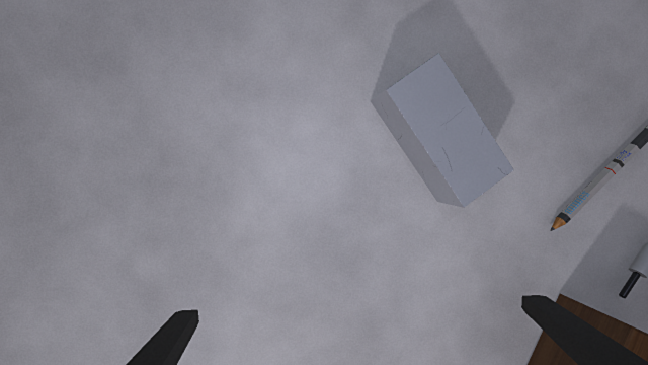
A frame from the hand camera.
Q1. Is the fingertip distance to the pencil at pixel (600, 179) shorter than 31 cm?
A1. Yep.

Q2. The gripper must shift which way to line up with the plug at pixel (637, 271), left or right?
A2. right

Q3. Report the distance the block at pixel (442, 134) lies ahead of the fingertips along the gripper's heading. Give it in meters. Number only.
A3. 0.094

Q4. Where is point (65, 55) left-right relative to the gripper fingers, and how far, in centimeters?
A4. 14.3 left

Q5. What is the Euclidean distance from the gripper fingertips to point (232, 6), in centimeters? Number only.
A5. 17.7

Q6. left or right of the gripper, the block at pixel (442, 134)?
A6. right

